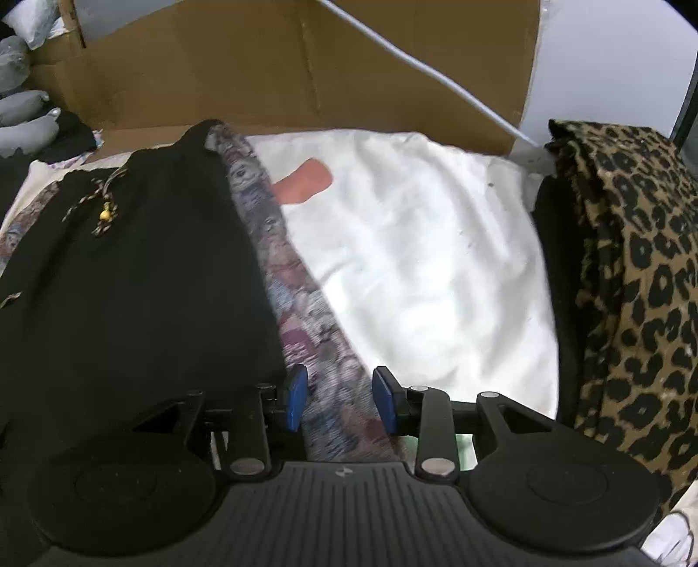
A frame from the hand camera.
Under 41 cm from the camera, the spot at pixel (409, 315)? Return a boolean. true
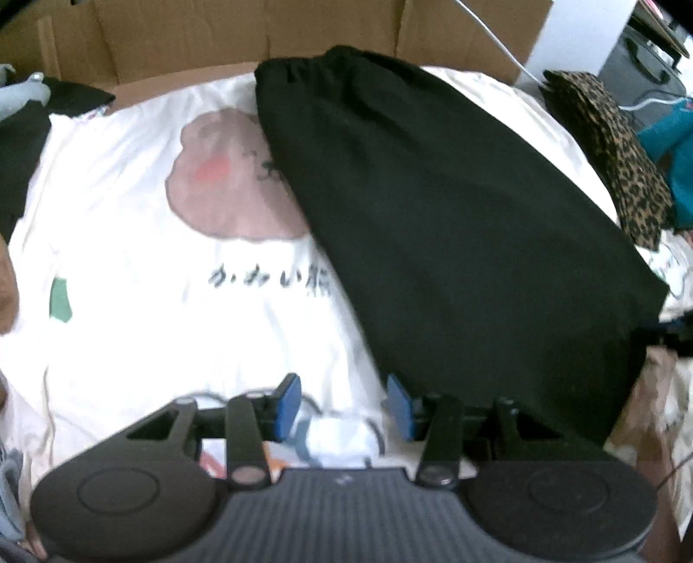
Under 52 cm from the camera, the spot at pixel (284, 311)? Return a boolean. true
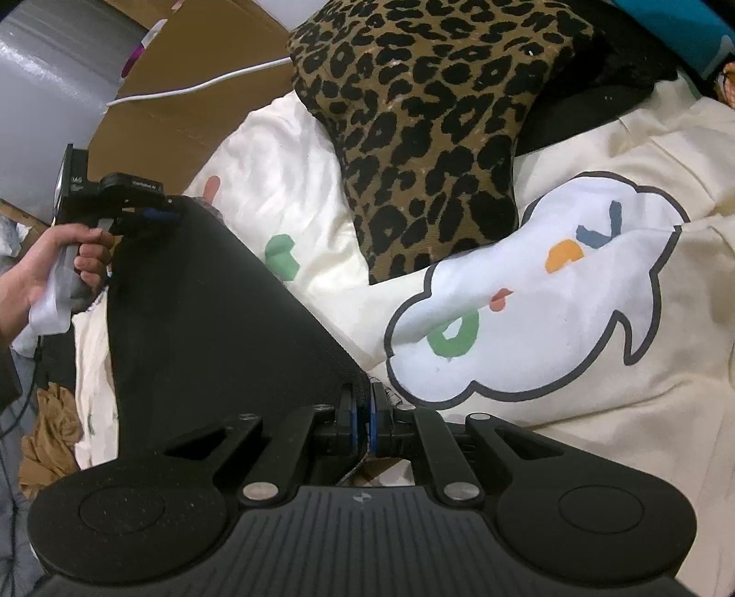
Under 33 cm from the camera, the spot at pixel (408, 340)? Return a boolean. true
